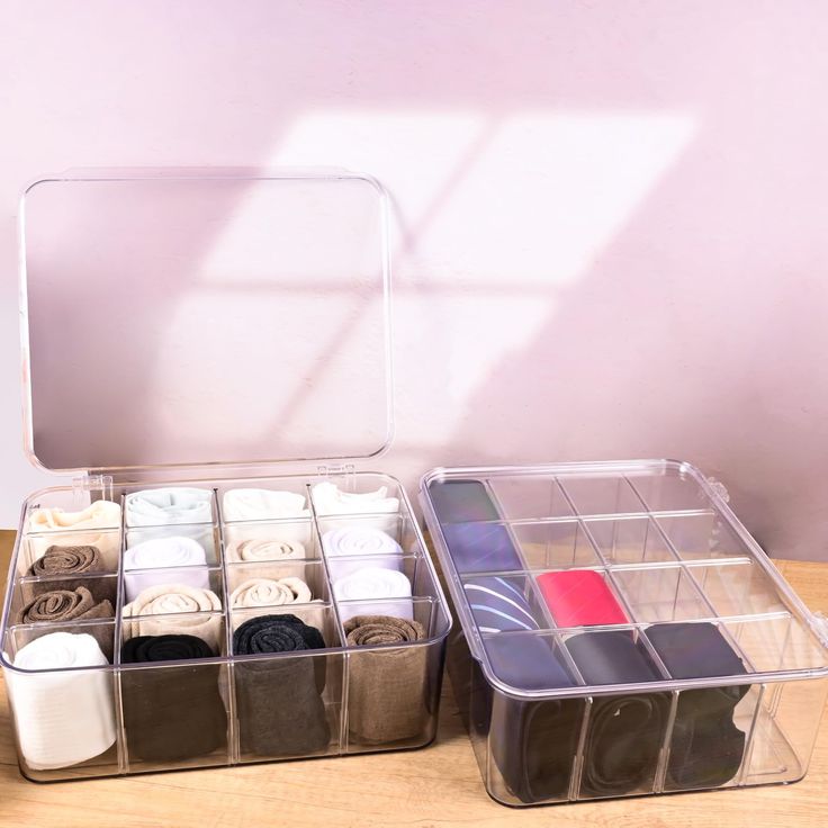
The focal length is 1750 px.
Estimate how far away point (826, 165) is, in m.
1.448
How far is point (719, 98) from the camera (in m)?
1.414
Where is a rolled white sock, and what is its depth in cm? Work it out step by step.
Location: (62, 701)
Opposite edges: (60, 632), (64, 766)
Span in the image = sqrt((64 - 60)^2 + (766 - 632)^2) = 134 px
Actual span: about 9.3 cm
Depth = focal length * actual span / span in the image = 1750 * 9.3 / 134 = 121.5 cm
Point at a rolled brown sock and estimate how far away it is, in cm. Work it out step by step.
Location: (386, 681)
Opposite edges: (385, 615), (387, 741)
Span in the image = sqrt((387 - 385)^2 + (741 - 615)^2) = 126 px
Actual span: about 9.0 cm
Depth = focal length * actual span / span in the image = 1750 * 9.0 / 126 = 125.0 cm
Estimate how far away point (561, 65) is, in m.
1.393
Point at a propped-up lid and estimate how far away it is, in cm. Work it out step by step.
Location: (204, 318)
Opposite edges: (25, 322), (386, 315)
Span in the image = sqrt((386 - 25)^2 + (322 - 315)^2) = 361 px
Actual span: about 30.1 cm
Depth = focal length * actual span / span in the image = 1750 * 30.1 / 361 = 145.9 cm
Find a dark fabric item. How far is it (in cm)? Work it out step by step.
Location: (702, 707)
Opposite edges: (693, 623), (711, 786)
Span in the image = sqrt((711 - 693)^2 + (786 - 623)^2) = 164 px
Actual span: about 11.6 cm
Depth = focal length * actual span / span in the image = 1750 * 11.6 / 164 = 123.8 cm
